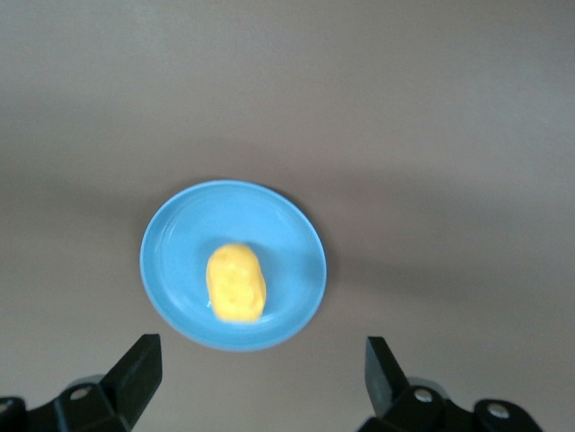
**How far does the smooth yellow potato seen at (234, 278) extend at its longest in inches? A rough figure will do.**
3

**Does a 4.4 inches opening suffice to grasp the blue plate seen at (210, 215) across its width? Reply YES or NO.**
NO

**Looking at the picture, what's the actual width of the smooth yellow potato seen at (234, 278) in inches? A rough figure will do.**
2

